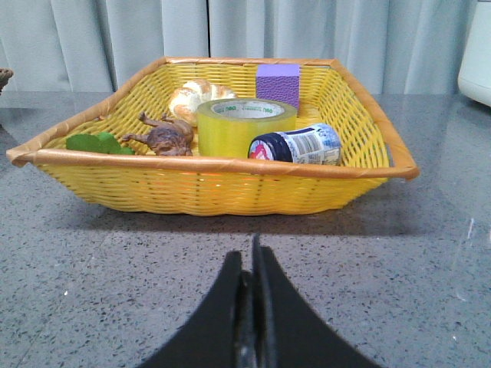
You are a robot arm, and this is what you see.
Ignoring left-right and up-down, how far ahead of the fingers along the gripper's pointing direction is the yellow tape roll located at 245,123? Tell me briefly.
267mm more.

How far does the hand need to go straight ahead to be even with the green leaf? Tell me briefly.
187mm ahead.

How far is the bread roll located at 196,96 from my fingertips? Tell me briefly.
approx 415mm

How far should I advance the hand so its fingertips are level with the purple cube? Tell me briefly.
Something like 425mm.

What forward advance puts the fingertips level with the brown toy animal? Tell me briefly.
Close to 282mm.

Before approaching the purple cube, how far must I move horizontally and vertically to be lined up? Tell me briefly.
You'd go 39mm right and 10mm up.

In which lateral direction, left or right, does the green leaf sit relative to the gripper? Tell me briefly.
It's left for the green leaf.

What is the lateral distance, with direction, from the gripper tips to the yellow basket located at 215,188? Tell me briefly.
Probably 24mm left.

